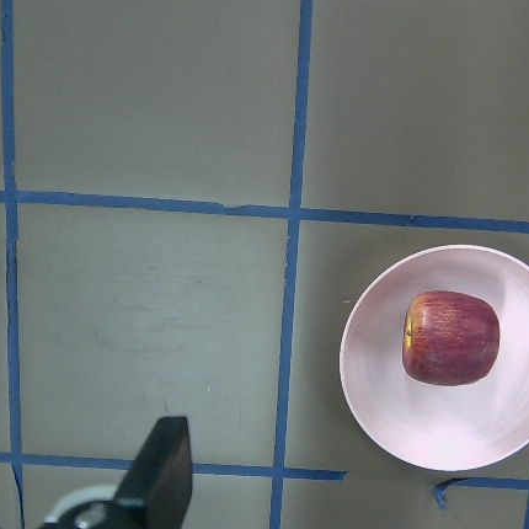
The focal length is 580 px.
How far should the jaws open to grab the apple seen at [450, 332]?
About 7.1 centimeters, judging by the image.
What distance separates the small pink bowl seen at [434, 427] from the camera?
51.2 centimeters from the camera.
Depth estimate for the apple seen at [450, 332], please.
Around 42.6 centimeters.
